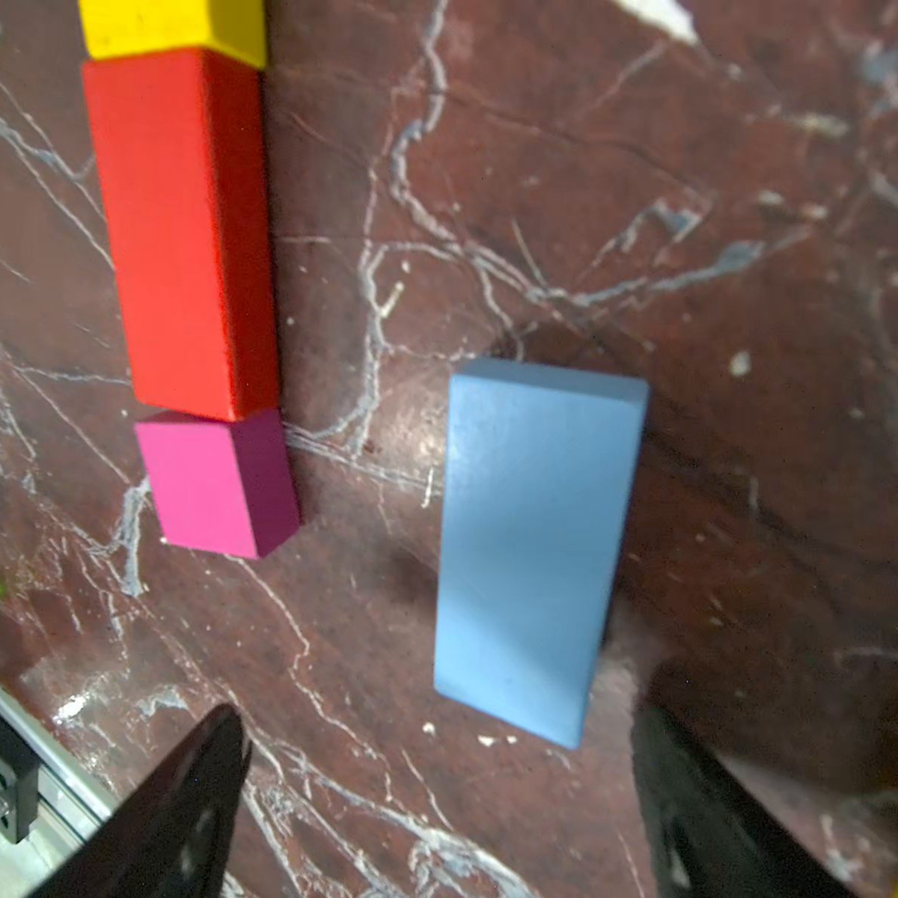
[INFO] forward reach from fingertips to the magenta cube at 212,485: 3.1 cm
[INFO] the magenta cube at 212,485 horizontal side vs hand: left
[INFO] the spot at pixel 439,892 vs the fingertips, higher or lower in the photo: lower
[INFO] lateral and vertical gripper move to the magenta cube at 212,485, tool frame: left by 4.9 cm, then up by 3.1 cm
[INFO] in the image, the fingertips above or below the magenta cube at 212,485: below
